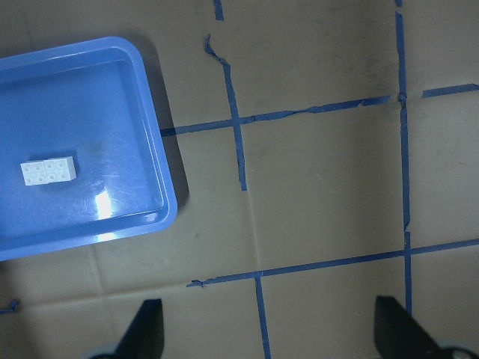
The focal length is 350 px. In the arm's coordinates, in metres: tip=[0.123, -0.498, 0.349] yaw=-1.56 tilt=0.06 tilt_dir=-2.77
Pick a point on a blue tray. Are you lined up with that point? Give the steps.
Blue tray: at (75, 100)
Where the gripper would land: (244, 177)
Error right in the image: about -0.230 m
Error up in the image: about 0.116 m
Image right, in the arm's axes = (cos(yaw), sin(yaw)) = (cos(-1.56), sin(-1.56)) = (0.011, -1.000)
Image up, in the arm's axes = (-sin(yaw), cos(yaw)) = (1.000, 0.011)
Move = error right * image right + error up * image up = -0.230 * (0.011, -1.000) + 0.116 * (1.000, 0.011) = (0.113, 0.231) m
Goal = tip + move = (0.123, -0.498) + (0.113, 0.231) = (0.236, -0.267) m
Distance to move = sqrt(0.113^2 + 0.231^2) = 0.257 m
Lined up (within 0.02 m)? 0.257 >= 0.02, so no
